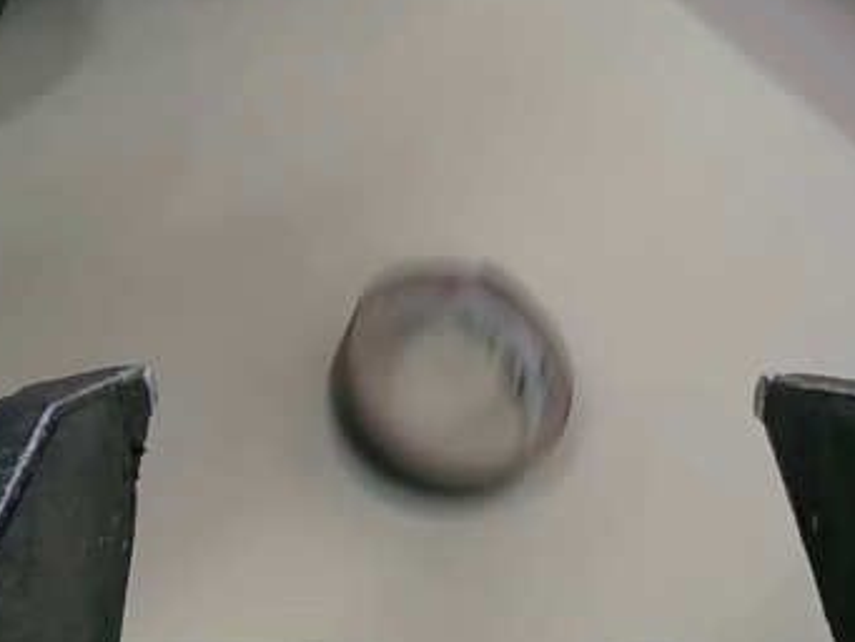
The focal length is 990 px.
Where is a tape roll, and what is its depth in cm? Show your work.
Location: (450, 369)
Opposite edges: (347, 334), (565, 424)
Size in the image = sqrt((565 - 347)^2 + (424 - 334)^2) = 236 px
Physical size ≈ 5.3 cm
Distance = focal length * physical size / size in the image = 990 * 5.3 / 236 = 22.2 cm
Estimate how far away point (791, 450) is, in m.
0.10
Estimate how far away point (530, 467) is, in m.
0.22
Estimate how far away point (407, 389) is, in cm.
22.1
